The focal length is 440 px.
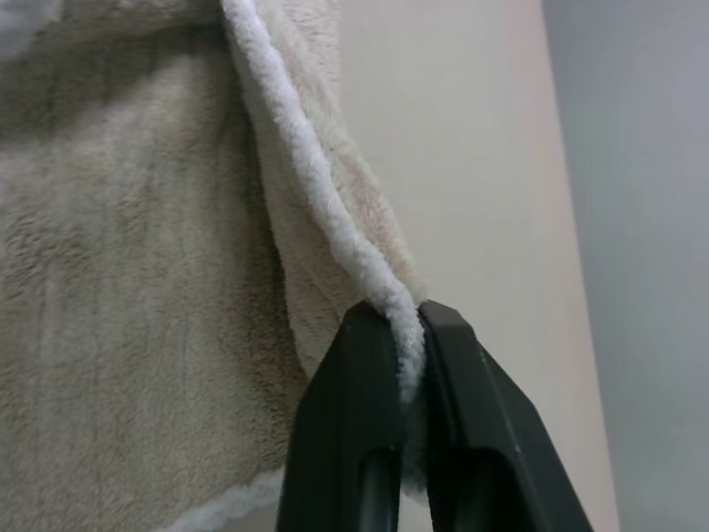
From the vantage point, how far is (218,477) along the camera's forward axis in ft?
0.326

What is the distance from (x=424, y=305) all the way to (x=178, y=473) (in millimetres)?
68

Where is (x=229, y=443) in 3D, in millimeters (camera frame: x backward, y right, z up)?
(-102, -28, -42)

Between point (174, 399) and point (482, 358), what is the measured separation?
0.234ft

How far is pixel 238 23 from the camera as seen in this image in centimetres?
9.2

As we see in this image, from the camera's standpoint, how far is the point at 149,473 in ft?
0.313

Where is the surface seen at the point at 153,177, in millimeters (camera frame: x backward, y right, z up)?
(-111, -50, 22)

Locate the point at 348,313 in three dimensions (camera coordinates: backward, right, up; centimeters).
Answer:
(-7.7, 0.0, -0.8)

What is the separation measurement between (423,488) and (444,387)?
0.020 meters

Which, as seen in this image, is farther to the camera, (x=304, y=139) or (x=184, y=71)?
(x=184, y=71)

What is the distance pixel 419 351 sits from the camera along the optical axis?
7.2 centimetres

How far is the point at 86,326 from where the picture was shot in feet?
0.322

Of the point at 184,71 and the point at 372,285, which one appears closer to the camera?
the point at 372,285

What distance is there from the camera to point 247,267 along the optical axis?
0.116 metres

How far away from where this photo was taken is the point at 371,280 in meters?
0.076

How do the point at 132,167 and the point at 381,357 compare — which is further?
the point at 132,167

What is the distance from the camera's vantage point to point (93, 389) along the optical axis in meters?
0.096

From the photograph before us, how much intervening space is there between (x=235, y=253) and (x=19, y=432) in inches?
2.37

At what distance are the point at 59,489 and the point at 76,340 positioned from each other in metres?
0.031

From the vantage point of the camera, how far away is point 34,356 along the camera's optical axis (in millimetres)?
92
